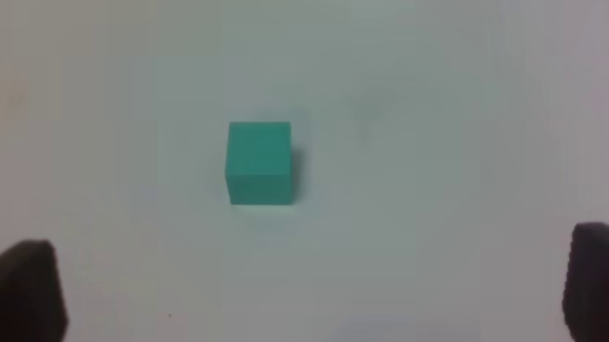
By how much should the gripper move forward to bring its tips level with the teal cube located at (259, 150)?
Close to 24.3 cm.
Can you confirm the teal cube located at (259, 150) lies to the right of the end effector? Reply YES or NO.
NO
